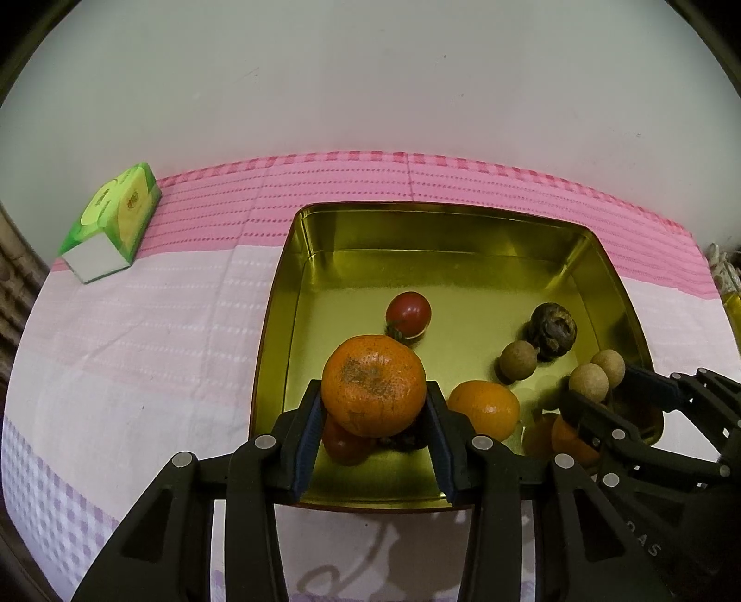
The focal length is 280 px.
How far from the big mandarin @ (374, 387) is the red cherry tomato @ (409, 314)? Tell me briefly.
Best guess: 7.5 cm.

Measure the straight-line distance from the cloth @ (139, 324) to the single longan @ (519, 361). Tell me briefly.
Close to 28.9 cm.

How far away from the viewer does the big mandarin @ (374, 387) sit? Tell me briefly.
9.6 cm.

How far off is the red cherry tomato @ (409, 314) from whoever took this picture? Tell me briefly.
Depth: 16.4 cm.

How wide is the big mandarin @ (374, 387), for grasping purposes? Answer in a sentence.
It measures about 3.9 cm.

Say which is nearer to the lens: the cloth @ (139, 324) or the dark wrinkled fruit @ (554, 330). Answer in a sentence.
It's the dark wrinkled fruit.

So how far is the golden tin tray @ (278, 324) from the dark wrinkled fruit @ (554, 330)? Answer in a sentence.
My estimate is 17.1 cm.

